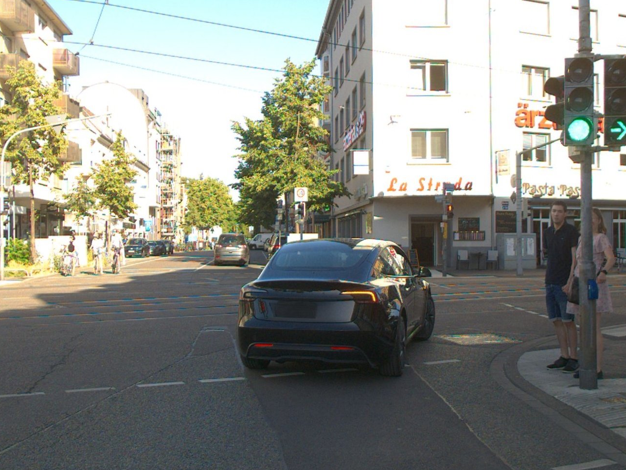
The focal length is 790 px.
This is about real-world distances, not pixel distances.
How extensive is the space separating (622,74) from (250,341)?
4.42m

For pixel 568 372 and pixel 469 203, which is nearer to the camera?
pixel 568 372

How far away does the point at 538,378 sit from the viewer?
328 inches

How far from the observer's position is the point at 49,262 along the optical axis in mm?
35420

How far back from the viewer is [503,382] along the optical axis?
8.24m

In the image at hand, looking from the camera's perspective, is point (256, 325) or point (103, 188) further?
point (103, 188)

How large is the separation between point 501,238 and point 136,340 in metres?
28.9

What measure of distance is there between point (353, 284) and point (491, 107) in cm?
3130

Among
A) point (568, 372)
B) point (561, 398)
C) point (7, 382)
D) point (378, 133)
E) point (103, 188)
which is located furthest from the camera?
point (103, 188)

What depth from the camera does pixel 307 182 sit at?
129ft

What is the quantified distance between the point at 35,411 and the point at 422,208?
3148cm

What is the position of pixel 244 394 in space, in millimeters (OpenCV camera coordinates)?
(-674, 1492, 7724)

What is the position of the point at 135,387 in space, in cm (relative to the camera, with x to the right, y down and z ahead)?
(-176, 144, 773)

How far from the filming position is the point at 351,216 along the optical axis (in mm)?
45678

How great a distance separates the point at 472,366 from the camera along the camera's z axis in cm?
921

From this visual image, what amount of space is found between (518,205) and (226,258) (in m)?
15.6

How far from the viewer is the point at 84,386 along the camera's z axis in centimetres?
773

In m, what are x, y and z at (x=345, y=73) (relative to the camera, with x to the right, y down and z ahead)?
(2.00, -9.62, 49.09)

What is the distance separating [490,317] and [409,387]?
658 cm

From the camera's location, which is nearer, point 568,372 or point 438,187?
point 568,372

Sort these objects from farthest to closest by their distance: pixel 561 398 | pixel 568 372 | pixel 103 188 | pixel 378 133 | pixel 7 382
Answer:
pixel 103 188, pixel 378 133, pixel 568 372, pixel 7 382, pixel 561 398

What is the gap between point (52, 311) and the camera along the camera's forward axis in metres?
15.2

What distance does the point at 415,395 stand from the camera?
749 centimetres
